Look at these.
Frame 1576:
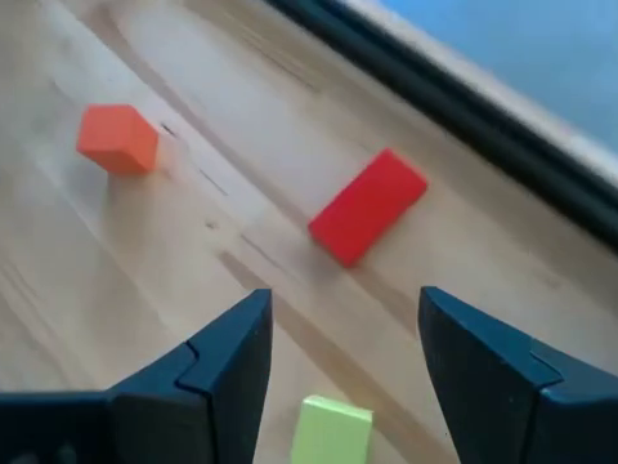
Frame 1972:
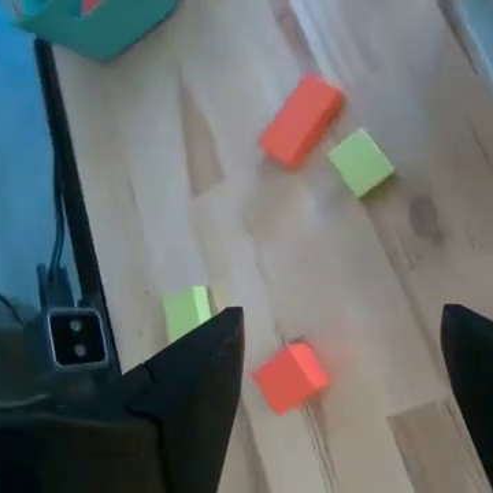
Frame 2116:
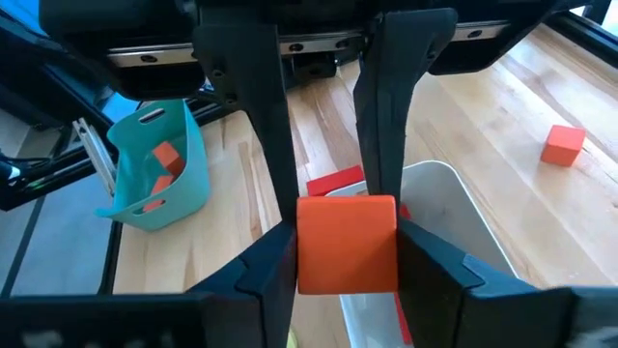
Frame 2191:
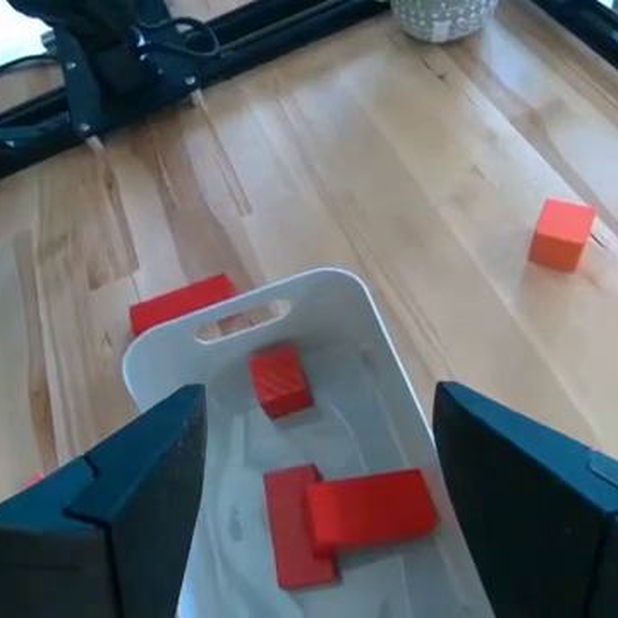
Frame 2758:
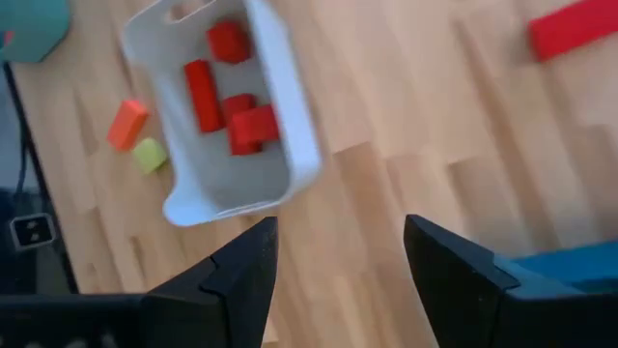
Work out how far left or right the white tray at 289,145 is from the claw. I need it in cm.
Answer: Left: 3.1 centimetres.
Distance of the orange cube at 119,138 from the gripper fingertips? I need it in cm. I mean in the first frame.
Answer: About 18.3 centimetres.
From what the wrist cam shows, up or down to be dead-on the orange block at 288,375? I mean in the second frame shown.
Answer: Down.
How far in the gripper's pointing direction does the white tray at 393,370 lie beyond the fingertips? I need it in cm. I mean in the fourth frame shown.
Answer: About 15.8 centimetres.
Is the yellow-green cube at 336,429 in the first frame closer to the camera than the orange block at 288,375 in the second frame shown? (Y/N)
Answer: Y.
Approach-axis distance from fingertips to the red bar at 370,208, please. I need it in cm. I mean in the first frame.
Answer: About 11.1 centimetres.
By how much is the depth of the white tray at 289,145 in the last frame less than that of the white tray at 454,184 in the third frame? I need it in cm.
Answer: 3.9 centimetres.
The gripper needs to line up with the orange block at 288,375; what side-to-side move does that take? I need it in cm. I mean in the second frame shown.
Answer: Left: 2.1 centimetres.
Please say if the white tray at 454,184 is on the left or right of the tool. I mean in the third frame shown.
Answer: Right.
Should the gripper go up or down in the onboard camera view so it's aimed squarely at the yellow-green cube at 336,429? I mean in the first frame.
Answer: Down.
